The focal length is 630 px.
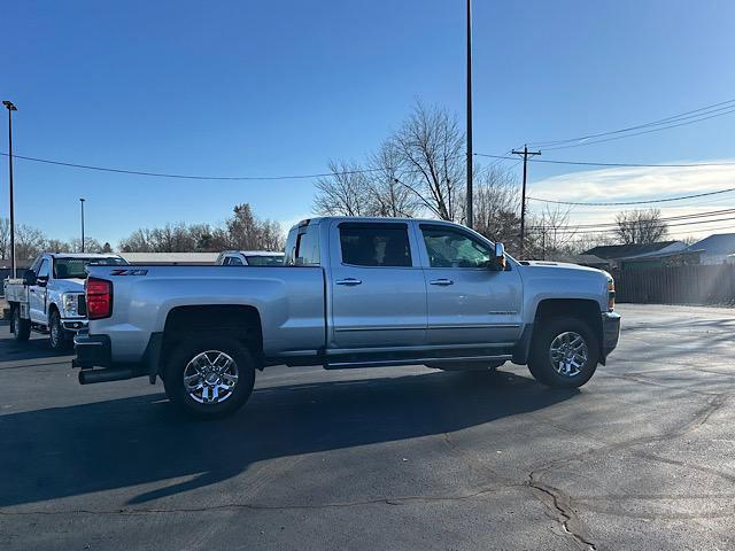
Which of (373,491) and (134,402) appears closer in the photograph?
(373,491)

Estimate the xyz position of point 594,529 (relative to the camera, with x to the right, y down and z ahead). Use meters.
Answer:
(1.44, 1.62, 4.02)

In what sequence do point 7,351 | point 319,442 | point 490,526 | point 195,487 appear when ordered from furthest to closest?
point 7,351, point 319,442, point 195,487, point 490,526

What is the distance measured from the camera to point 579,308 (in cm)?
848

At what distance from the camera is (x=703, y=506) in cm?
436

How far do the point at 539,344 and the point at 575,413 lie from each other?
131cm

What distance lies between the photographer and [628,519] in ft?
13.6

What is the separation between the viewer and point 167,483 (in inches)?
194

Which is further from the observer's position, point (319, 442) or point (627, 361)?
point (627, 361)

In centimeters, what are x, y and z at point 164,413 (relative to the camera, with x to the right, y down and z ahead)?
(-236, 161, 736)

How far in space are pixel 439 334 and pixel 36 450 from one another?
445 centimetres

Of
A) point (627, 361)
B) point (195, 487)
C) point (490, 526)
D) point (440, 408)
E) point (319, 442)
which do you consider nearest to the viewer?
point (490, 526)

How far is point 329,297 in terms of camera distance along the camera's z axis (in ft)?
23.5

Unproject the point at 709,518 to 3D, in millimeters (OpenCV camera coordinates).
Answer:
(2254, 1602, 4164)

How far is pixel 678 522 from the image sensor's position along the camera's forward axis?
410cm

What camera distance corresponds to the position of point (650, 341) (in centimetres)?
1430

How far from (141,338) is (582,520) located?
4543 mm

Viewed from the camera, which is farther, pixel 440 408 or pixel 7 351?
pixel 7 351

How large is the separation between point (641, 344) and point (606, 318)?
587cm

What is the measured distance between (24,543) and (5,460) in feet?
6.60

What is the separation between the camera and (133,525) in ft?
13.7

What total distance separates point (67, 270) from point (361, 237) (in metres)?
8.62

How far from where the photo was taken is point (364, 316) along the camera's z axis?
7332mm
